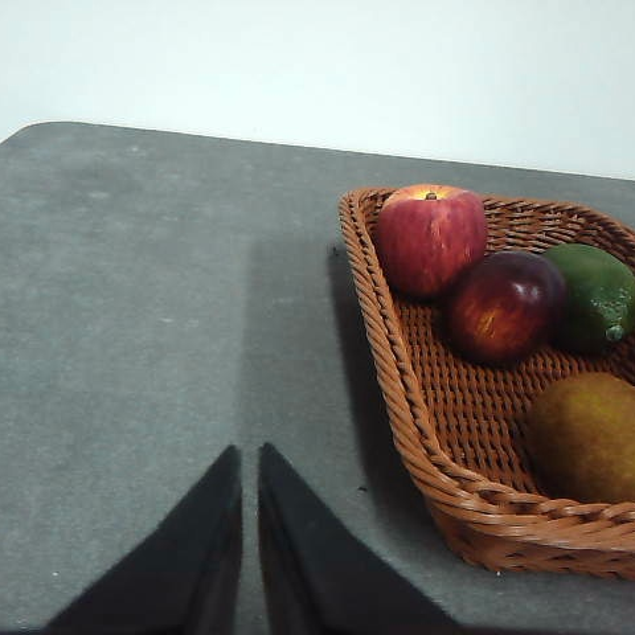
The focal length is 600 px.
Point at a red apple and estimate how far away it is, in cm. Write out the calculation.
Position in the image: (430, 234)
Edge pixels: (429, 184), (429, 298)
Size in pixels = 298 - 184 = 114 px
Actual size: about 7.5 cm
Depth = focal length * actual size / size in pixels = 600 * 7.5 / 114 = 39.5 cm
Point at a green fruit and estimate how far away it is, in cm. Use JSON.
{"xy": [603, 303], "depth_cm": 33.5}
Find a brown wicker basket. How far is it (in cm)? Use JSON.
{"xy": [457, 410], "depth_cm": 31.2}
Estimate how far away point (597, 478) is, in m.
0.239
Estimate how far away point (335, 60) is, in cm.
66.2
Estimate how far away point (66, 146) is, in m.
0.645
